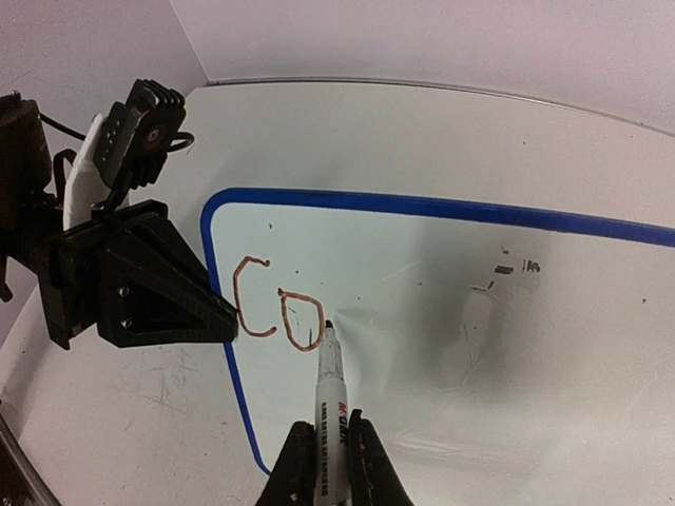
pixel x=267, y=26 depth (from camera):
0.572 meters
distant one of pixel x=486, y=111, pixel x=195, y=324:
pixel x=486, y=111
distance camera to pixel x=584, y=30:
0.334 meters
